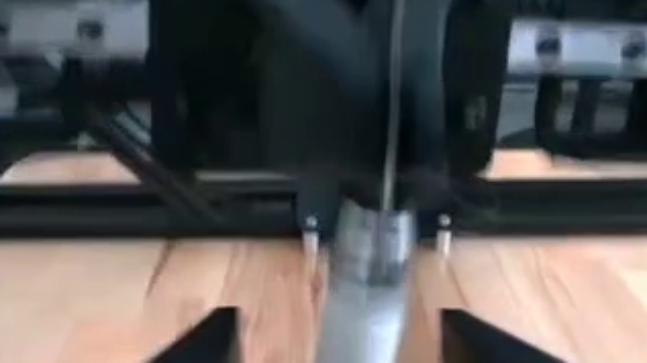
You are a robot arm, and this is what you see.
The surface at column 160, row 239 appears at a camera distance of 54.1 cm.
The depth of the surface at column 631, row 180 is 62.7 cm.
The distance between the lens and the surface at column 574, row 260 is 52.9 cm.
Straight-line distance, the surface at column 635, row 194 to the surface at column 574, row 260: 11.9 cm.
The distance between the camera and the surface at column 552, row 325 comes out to 45.1 cm.
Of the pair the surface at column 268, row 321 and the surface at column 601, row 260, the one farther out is the surface at column 601, row 260.
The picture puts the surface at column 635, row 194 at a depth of 60.2 cm.
